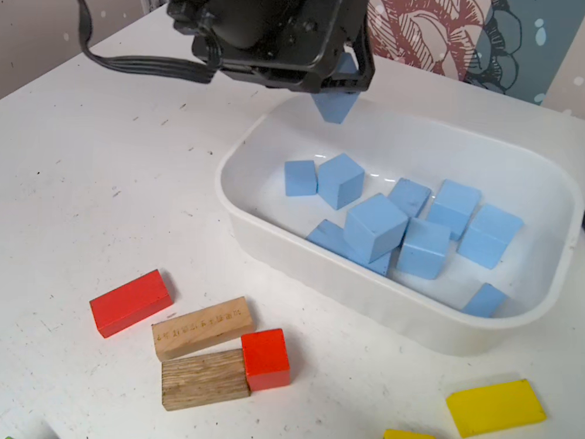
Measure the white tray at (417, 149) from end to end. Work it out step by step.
Real size ~ 24.3 cm
Endpoints: (219, 167), (564, 276)
Apparent size = sqrt((564 - 219)**2 + (276 - 167)**2) = 362 px
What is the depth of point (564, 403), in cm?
25.7
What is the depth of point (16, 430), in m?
0.282
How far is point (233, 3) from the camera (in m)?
0.171
